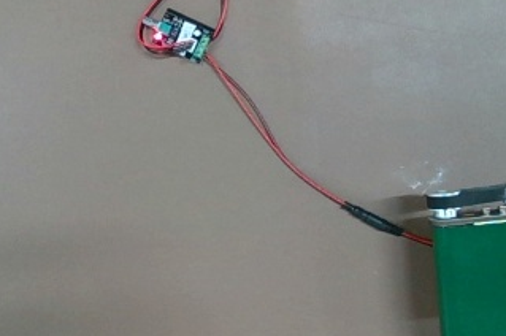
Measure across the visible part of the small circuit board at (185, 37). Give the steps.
Physical size ≈ 5.1 cm
Edge pixels: (157, 24), (207, 47)
Size in pixels = sqrt((207 - 157)^2 + (47 - 24)^2) = 55 px
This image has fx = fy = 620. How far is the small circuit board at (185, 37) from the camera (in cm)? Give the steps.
Depth = focal length * physical size / size in pixels = 620 * 5.1 / 55 = 57.5 cm
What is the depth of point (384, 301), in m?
0.58
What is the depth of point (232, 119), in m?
0.58
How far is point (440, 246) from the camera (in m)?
0.51
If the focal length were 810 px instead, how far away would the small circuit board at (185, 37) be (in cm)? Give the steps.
Depth = focal length * physical size / size in pixels = 810 * 5.1 / 55 = 75.1 cm
